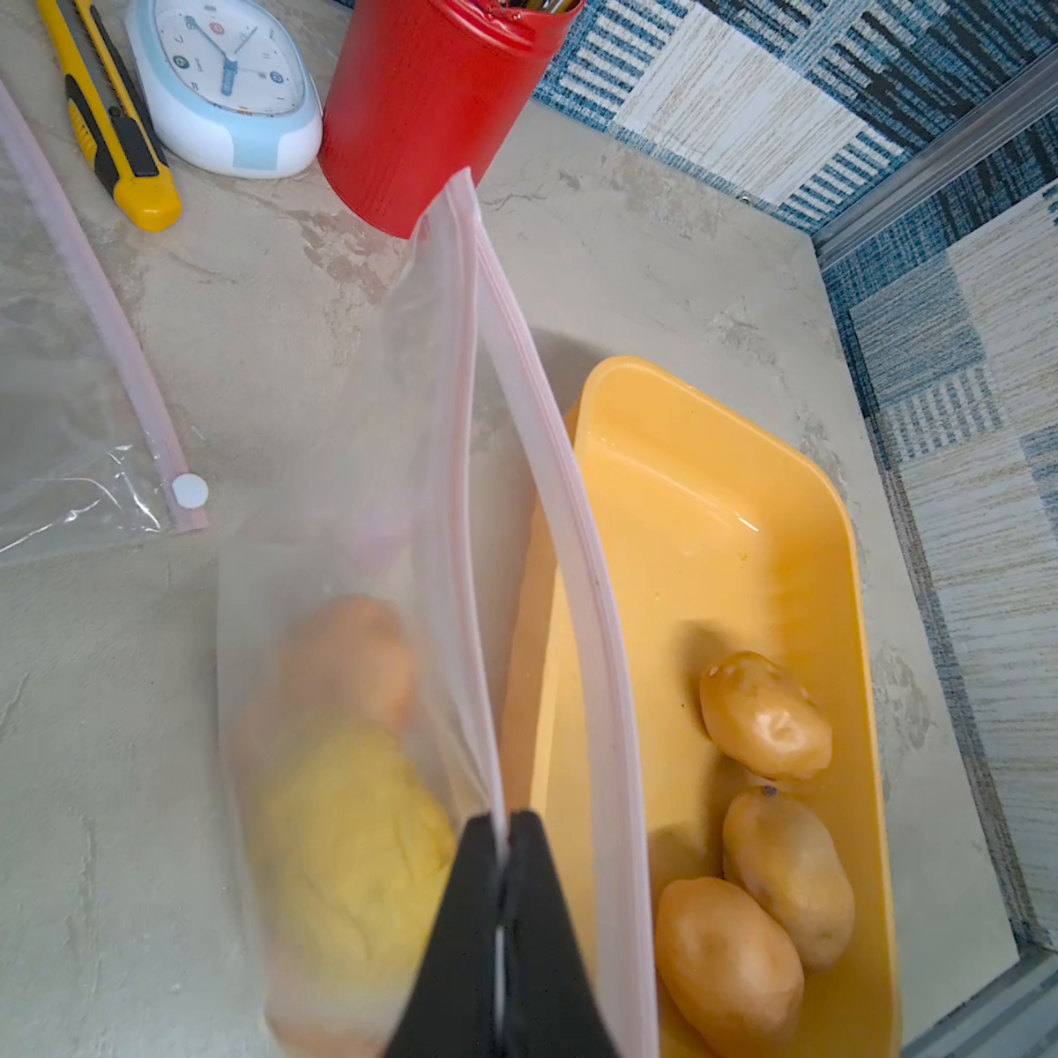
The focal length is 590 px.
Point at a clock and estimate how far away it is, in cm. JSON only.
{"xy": [227, 85], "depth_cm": 33.2}
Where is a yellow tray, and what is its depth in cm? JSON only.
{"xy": [727, 538], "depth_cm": 46.8}
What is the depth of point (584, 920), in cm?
30.8
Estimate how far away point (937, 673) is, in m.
0.624
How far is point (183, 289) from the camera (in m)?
0.317
